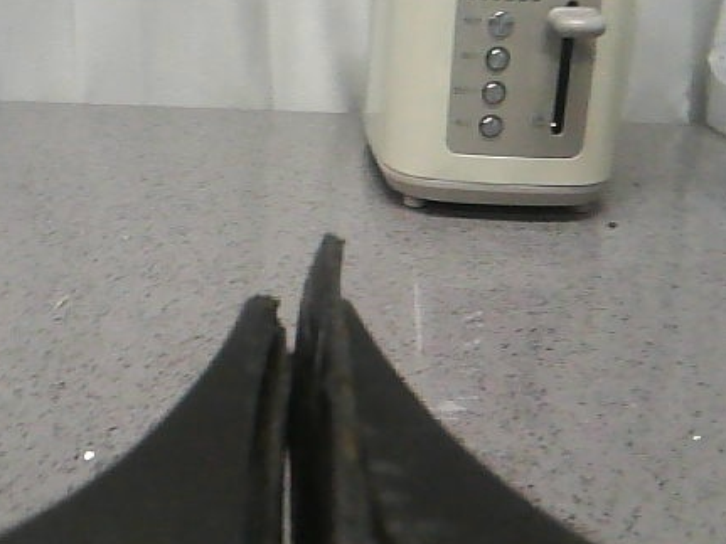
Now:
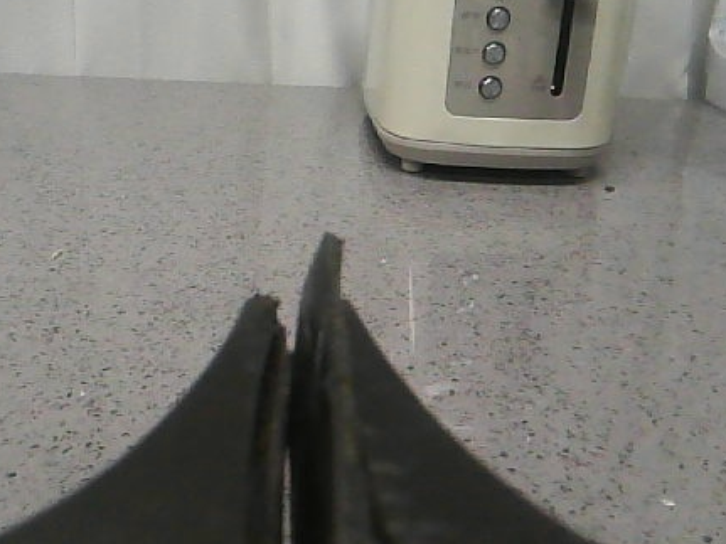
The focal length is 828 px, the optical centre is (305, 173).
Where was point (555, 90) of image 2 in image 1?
[555, 128]
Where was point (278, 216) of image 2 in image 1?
[282, 258]
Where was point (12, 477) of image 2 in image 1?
out of view
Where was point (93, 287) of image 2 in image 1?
[98, 339]
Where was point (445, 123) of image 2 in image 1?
[446, 161]
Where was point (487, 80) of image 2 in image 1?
[487, 118]
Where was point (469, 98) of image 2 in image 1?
[469, 136]
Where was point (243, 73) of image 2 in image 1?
[244, 99]
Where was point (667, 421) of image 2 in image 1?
[672, 484]
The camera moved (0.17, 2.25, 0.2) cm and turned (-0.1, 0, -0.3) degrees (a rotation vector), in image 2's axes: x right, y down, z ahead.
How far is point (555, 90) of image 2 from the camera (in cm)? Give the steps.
Match in image 1: (555, 128)
Lens distortion: small
Without the rotation = (555, 128) rotated by (0.1, 0, 0.3) degrees = (555, 128)
Parallax in y = 128 - 90 = 38 px
Pixels from centre = 128 - 173 = -45 px
Depth = (focal length * move down - pixels from centre * move ahead) / parallax = (828 * 2.25 - (-45) * 0.2) / 38 = (1863 - (-9)) / 38 = 1872 / 38 = 49.3 cm
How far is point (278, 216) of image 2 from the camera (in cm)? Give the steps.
Match in image 1: (282, 258)
Lens distortion: small
Without the rotation = (282, 258) rotated by (0.1, 0, 0.3) degrees = (282, 256)
Parallax in y = 256 - 216 = 40 px
Pixels from centre = 256 - 173 = 83 px
Depth = (focal length * move down - pixels from centre * move ahead) / parallax = (828 * 2.25 - 83 * 0.2) / 40 = (1863 - 16.6) / 40 = 1846.4 / 40 = 46.2 cm
